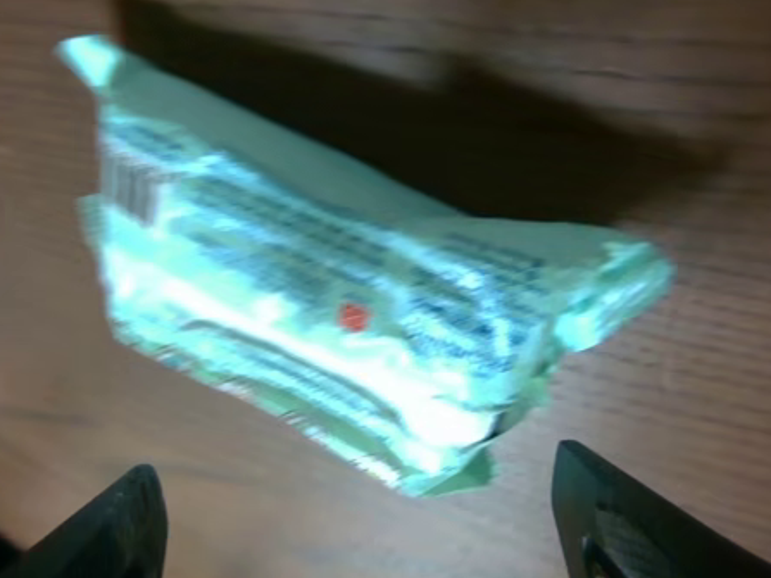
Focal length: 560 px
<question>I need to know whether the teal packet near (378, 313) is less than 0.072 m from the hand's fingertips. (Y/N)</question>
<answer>Y</answer>
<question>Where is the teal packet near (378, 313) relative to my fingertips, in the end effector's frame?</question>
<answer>right 0.007 m, up 0.027 m and forward 0.016 m</answer>
